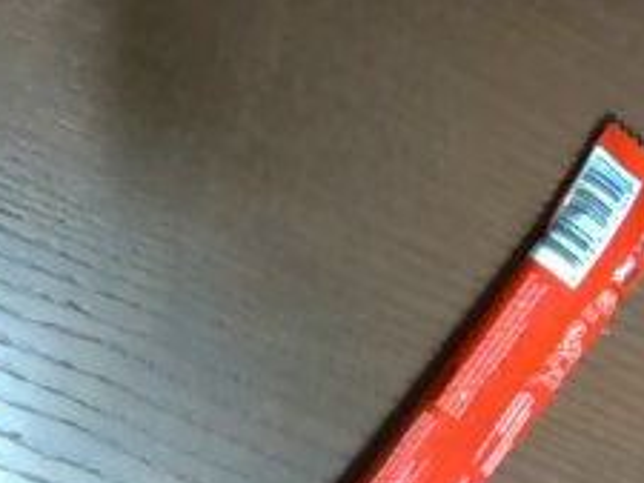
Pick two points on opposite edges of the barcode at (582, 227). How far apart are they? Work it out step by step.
True size: about 3.2 cm
Endpoints: (555, 274), (619, 166)
Size in the image = sqrt((619 - 555)^2 + (274 - 166)^2) = 126 px
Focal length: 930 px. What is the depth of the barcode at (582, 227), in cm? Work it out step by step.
Distance from the camera = focal length * true size / size in the image = 930 * 3.2 / 126 = 23.6 cm
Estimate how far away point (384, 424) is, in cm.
23.7
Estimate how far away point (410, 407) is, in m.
0.24
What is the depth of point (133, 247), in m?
0.22
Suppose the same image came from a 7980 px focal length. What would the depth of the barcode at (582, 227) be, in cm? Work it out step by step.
Distance from the camera = focal length * true size / size in the image = 7980 * 3.2 / 126 = 202.7 cm
